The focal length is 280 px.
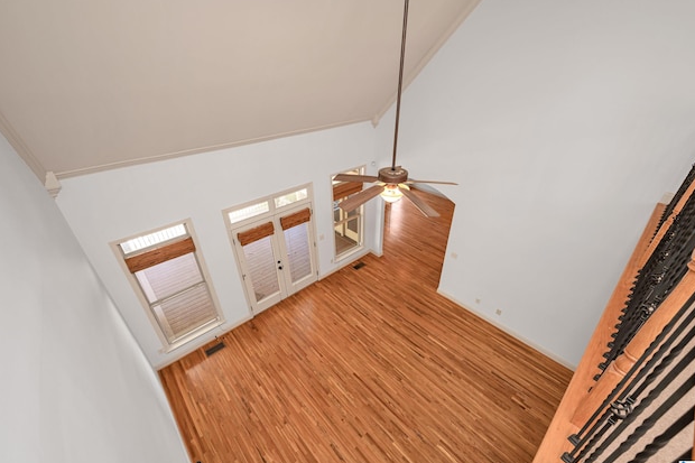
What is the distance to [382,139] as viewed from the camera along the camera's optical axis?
6110 millimetres

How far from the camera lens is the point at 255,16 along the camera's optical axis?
2.51 metres

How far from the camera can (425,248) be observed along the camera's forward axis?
7.90m

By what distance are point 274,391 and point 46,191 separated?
3.79m

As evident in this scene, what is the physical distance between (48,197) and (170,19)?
2.23 meters

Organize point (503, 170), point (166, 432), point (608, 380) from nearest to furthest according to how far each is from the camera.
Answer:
point (608, 380)
point (166, 432)
point (503, 170)

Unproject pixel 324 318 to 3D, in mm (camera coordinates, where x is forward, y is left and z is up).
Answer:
(5671, 453, -1749)

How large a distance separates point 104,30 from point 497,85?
452 centimetres

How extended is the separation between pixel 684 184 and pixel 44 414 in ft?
16.3

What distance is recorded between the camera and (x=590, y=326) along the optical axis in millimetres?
4332

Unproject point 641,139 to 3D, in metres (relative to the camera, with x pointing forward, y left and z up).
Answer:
(3.30, -3.43, 1.07)

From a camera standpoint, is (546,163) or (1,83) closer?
(1,83)

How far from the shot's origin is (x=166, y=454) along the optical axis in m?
2.33

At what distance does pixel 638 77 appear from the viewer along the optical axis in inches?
124

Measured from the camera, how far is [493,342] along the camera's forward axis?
202 inches

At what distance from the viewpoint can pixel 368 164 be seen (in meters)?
6.39

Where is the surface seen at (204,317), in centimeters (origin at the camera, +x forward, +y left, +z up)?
(561, 281, -170)

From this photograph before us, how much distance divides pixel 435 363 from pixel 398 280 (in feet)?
7.22

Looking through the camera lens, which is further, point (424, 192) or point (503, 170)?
point (424, 192)

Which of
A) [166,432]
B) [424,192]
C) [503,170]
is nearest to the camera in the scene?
[166,432]

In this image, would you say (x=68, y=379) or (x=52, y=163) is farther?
(x=52, y=163)

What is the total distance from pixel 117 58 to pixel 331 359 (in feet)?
15.4

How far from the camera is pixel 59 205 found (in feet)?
10.6
